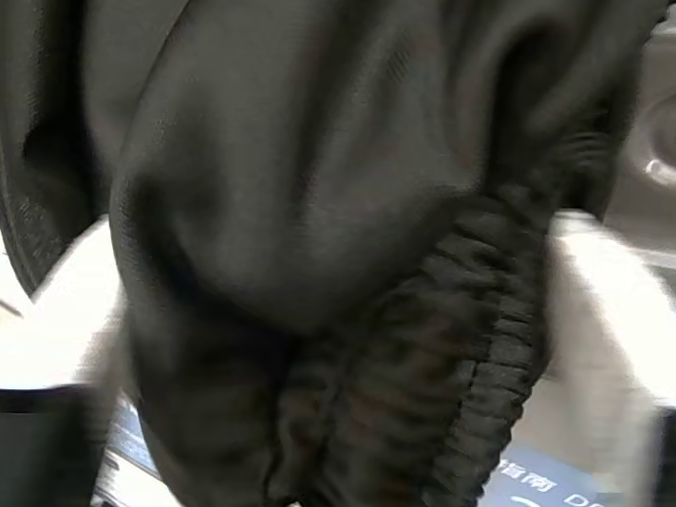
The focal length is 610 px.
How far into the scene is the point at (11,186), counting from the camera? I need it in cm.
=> 10.1 cm
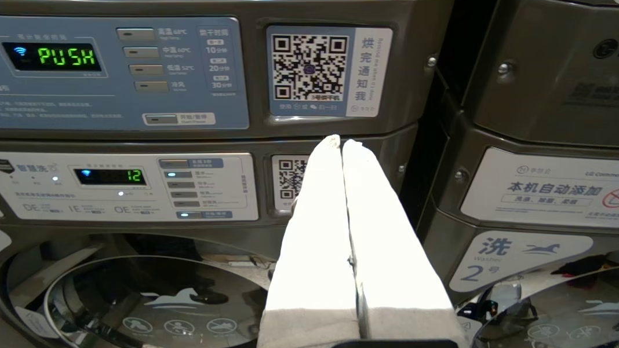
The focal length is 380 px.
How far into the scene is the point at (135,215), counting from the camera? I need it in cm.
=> 42.8 cm
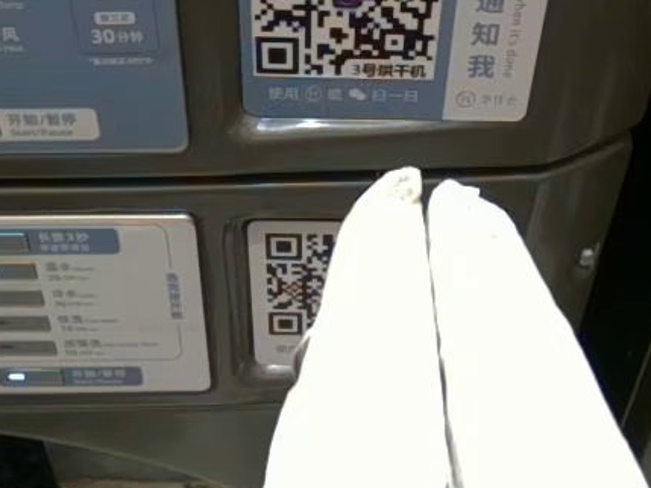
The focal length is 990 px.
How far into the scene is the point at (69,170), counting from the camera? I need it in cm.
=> 35.3 cm
